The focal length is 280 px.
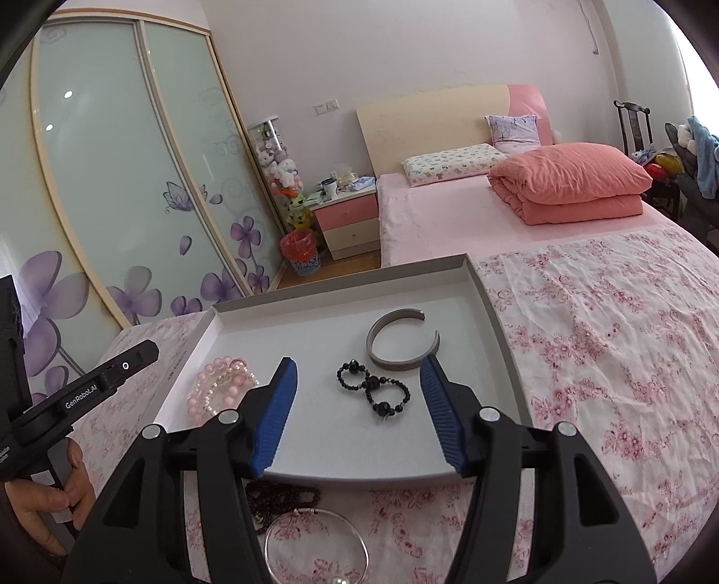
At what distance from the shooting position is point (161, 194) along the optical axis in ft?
3.487

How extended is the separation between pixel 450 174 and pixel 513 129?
725mm

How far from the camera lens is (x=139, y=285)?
902 mm

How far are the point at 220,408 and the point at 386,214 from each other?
1278 mm

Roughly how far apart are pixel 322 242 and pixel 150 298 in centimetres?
137.9

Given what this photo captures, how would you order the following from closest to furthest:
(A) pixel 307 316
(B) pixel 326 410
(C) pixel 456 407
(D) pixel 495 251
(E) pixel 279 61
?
1. (C) pixel 456 407
2. (B) pixel 326 410
3. (A) pixel 307 316
4. (D) pixel 495 251
5. (E) pixel 279 61

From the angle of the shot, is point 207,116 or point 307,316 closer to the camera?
point 307,316

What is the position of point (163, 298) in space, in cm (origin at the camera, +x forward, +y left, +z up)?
(103.1, 88.5, -3.3)

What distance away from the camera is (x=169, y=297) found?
3.494ft

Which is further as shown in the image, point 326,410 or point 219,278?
point 219,278

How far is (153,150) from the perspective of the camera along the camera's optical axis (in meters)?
0.986

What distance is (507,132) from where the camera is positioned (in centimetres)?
152.9

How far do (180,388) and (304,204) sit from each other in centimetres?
174.2

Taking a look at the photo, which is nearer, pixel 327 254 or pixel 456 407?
pixel 456 407

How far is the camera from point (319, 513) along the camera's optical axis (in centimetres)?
13.6

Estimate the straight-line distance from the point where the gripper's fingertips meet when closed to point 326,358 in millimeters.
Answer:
130

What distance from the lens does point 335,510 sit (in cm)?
13.6

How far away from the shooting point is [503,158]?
1.367 metres

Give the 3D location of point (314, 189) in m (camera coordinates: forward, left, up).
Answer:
(2.114, 0.357, 0.825)

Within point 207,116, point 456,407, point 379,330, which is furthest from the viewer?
point 207,116

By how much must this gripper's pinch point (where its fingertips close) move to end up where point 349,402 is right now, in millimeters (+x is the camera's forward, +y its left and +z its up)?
(77, 8, -51)

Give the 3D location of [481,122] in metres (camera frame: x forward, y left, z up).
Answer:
(1.619, -0.900, 1.242)

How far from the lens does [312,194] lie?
197.0 cm

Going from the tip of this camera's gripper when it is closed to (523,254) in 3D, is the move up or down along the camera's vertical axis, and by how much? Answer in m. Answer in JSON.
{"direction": "up", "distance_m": 0.080}

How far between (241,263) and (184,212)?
1.770ft

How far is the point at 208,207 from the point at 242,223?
0.349m

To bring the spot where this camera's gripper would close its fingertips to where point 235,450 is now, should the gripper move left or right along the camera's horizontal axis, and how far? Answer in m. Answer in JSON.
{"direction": "left", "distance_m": 0.037}
